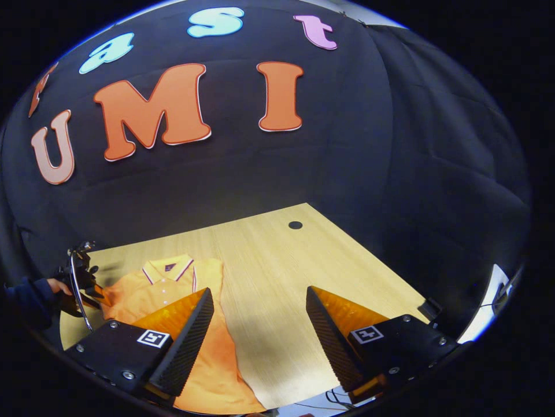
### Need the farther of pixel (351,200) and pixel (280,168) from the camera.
Pixel (351,200).

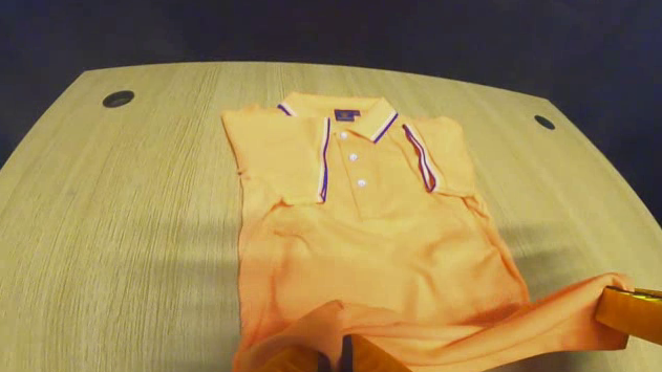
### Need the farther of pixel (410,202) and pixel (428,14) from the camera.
Pixel (428,14).

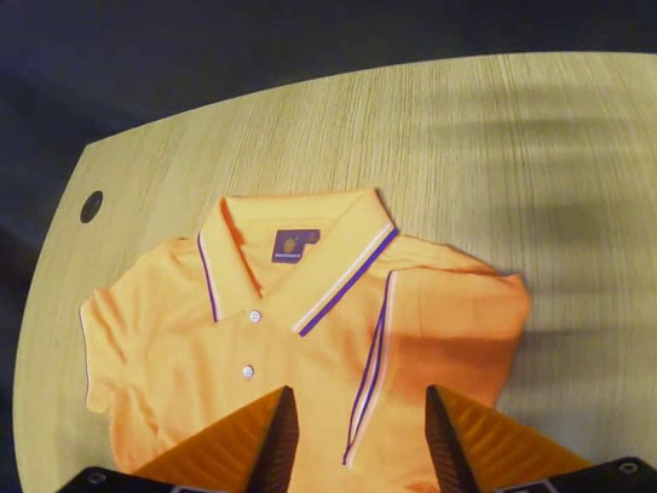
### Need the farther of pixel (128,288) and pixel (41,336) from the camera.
Pixel (41,336).

